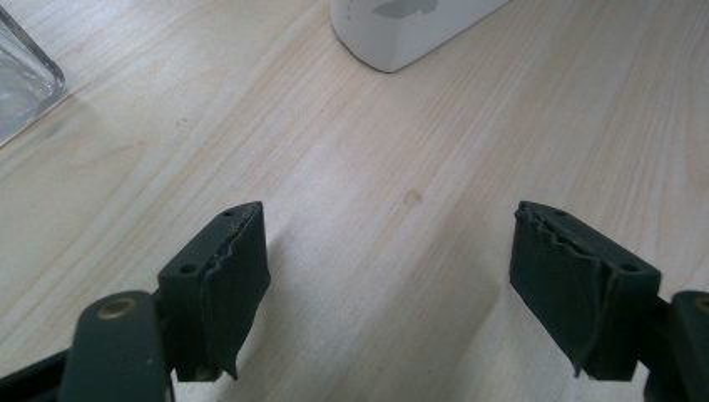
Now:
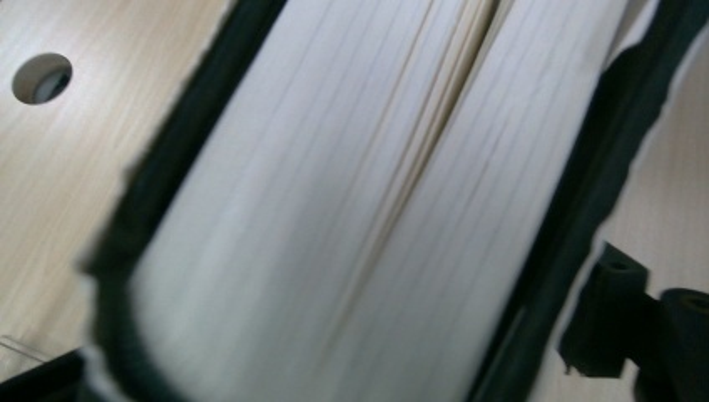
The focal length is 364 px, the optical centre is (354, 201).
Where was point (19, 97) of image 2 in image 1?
out of view
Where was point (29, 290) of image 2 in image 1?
out of view
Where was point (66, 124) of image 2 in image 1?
out of view
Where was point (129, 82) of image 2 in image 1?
out of view
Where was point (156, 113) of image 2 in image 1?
out of view
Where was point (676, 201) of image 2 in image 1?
out of view
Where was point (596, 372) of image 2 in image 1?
on the gripper
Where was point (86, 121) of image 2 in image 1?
out of view
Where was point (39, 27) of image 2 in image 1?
out of view
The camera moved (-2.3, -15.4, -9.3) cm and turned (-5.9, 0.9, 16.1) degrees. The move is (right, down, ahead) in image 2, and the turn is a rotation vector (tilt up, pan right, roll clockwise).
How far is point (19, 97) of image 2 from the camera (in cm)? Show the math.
Same point in image 1: out of view, so can't triangulate
Depth by eye ≈ 30.3 cm
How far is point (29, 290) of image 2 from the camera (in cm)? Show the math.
Same point in image 1: out of view, so can't triangulate
Depth by eye ≈ 25.2 cm
